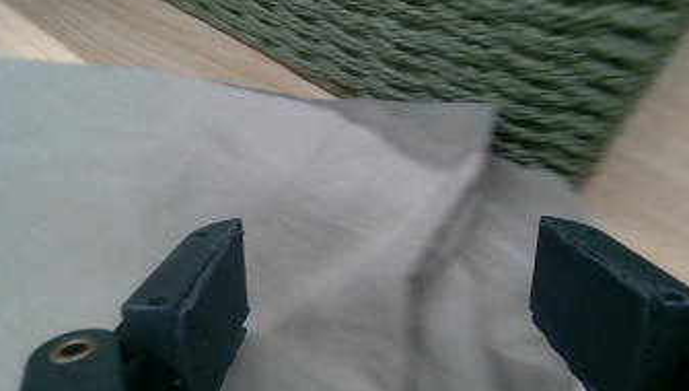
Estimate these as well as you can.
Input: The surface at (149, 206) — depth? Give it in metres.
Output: 0.176m
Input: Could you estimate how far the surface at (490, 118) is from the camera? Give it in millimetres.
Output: 168mm
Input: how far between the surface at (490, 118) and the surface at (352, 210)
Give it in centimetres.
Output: 6.3cm
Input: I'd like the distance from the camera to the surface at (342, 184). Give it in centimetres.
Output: 18.6cm
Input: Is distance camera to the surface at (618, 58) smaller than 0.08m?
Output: no
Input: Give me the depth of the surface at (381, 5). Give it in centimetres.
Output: 17.0cm
